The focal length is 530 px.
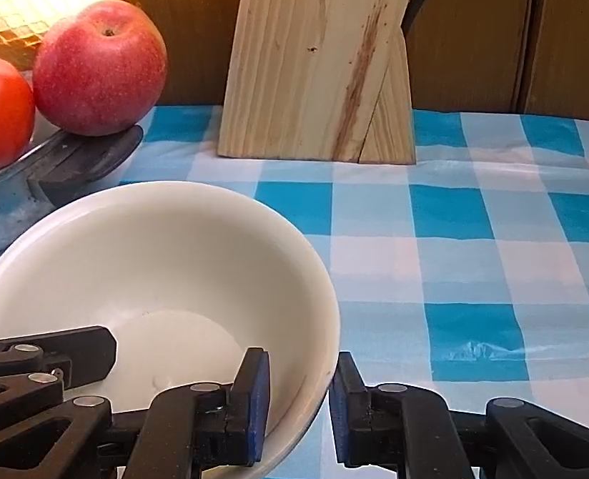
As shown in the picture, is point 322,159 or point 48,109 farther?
point 322,159

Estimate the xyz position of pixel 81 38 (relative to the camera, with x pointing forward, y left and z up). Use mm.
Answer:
(268, 120, 113)

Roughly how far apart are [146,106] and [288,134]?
12.5 centimetres

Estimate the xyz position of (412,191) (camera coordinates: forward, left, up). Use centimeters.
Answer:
(38.2, -8.6, 3.5)

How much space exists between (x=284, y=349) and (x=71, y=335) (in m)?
0.062

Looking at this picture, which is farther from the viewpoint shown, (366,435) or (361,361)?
(361,361)

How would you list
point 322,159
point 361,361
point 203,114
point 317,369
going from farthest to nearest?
point 203,114 > point 322,159 > point 361,361 > point 317,369

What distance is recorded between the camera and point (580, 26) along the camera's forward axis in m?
0.379

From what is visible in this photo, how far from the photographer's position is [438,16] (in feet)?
1.315

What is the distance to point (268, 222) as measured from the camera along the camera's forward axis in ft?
0.516

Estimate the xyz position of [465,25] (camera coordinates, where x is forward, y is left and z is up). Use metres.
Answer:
(0.404, -0.142, 0.178)

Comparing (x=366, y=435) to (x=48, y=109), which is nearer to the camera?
(x=366, y=435)

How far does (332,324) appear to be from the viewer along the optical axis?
0.133 metres

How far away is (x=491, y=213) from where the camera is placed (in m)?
0.362

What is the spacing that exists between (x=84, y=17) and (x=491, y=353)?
0.300 metres

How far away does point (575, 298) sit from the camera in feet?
0.990

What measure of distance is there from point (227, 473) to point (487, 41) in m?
0.413

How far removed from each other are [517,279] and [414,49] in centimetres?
21.9

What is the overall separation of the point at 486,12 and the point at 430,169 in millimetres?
144

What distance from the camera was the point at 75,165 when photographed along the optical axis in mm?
308

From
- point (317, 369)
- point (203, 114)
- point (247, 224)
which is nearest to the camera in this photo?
point (317, 369)

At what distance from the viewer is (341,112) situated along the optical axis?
384 millimetres

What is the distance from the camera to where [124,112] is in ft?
0.981
